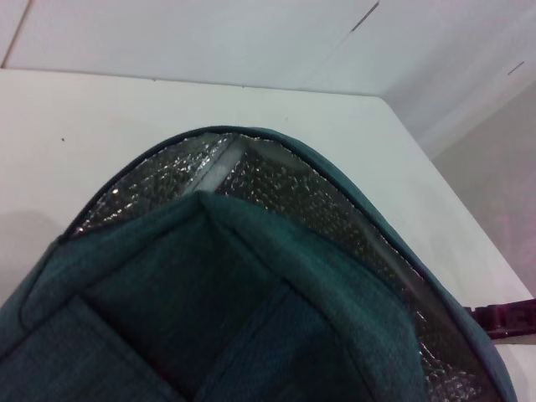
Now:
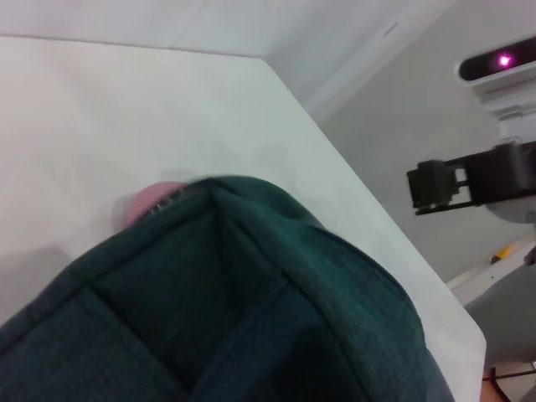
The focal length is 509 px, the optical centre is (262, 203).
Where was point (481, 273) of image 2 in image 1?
out of view
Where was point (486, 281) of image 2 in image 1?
out of view
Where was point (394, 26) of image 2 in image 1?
[521, 64]
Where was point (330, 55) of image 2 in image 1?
[450, 93]
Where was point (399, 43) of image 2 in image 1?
[524, 81]
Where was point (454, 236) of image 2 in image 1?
out of view
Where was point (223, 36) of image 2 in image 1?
[346, 77]
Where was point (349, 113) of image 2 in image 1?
[466, 150]
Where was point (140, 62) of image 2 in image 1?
[270, 101]
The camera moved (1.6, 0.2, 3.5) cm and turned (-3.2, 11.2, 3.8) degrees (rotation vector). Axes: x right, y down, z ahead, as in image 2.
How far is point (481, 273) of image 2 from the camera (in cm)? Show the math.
Match in image 1: out of view, so can't triangulate
Estimated depth ≈ 165.8 cm
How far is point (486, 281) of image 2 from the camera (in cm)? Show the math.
Match in image 1: out of view, so can't triangulate
Estimated depth ≈ 164.0 cm
